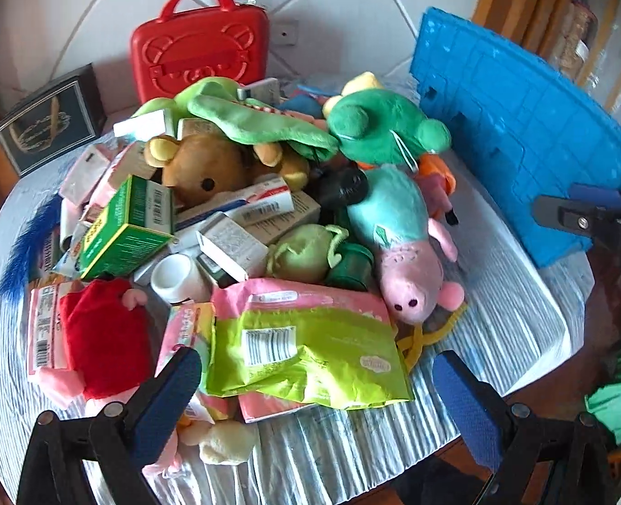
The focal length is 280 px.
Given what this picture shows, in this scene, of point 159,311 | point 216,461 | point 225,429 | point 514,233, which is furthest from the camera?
point 514,233

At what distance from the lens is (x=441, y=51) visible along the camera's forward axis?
435 mm

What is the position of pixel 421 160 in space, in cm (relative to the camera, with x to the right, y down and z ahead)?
(14.6, -12.4, 33.6)

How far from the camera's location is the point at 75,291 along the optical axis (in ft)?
0.779

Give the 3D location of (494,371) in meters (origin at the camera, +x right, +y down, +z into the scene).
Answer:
(0.239, 0.150, 0.280)

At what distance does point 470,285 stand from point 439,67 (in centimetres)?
46.7

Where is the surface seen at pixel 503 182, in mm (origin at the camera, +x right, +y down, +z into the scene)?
(342, -131, 403)

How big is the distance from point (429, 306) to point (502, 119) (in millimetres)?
379

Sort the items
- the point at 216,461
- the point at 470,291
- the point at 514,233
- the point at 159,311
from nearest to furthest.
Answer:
the point at 216,461 < the point at 159,311 < the point at 470,291 < the point at 514,233

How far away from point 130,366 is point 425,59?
0.753 metres

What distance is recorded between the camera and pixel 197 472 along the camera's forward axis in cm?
19.2

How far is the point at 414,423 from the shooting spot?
242mm

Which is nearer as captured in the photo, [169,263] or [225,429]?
[225,429]

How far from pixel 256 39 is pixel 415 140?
0.432 metres

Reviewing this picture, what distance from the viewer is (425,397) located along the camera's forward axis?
0.260m

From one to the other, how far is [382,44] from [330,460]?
101.6 cm

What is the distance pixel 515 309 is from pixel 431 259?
0.741ft

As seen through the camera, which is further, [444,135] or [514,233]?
[514,233]

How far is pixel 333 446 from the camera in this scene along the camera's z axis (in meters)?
0.224

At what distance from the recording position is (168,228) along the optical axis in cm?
23.0

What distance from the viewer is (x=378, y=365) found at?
0.616 feet

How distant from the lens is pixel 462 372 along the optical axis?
0.085 meters

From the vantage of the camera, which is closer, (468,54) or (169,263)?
(169,263)
